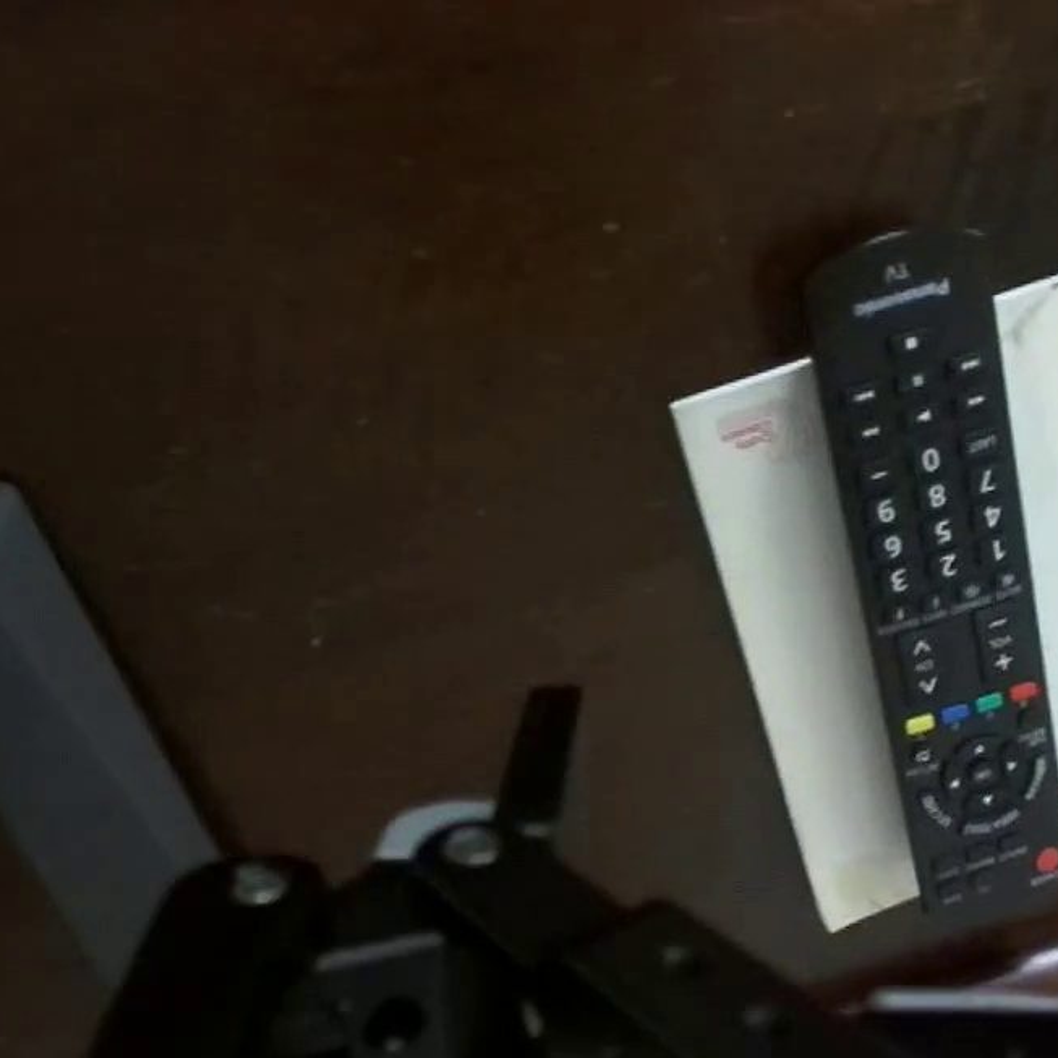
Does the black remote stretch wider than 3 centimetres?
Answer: yes
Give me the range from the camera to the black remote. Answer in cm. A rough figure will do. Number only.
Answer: 30
